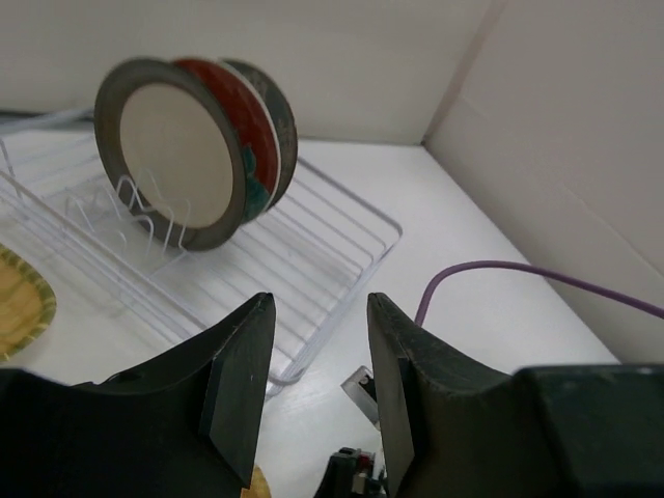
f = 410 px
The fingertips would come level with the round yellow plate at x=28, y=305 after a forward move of 0.129 m.
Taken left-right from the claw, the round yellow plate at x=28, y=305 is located 0.295 m left.
